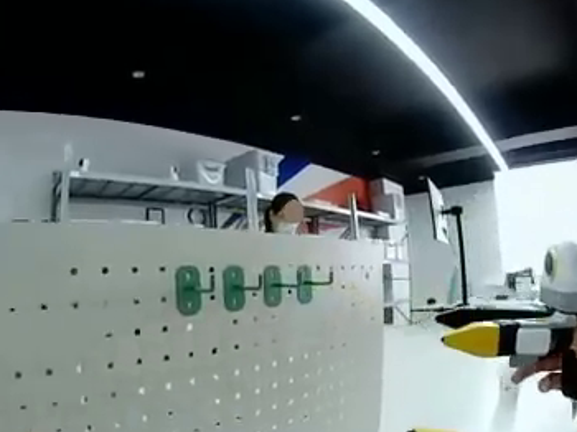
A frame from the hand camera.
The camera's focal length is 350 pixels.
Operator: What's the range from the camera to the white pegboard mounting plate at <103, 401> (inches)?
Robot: Somewhere near 9 inches.
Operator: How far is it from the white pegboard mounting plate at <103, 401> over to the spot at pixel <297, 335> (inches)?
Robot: About 9 inches.
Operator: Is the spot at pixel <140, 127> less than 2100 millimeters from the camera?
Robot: no
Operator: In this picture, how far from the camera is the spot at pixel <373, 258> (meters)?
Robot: The spot at pixel <373, 258> sits about 0.53 meters away.
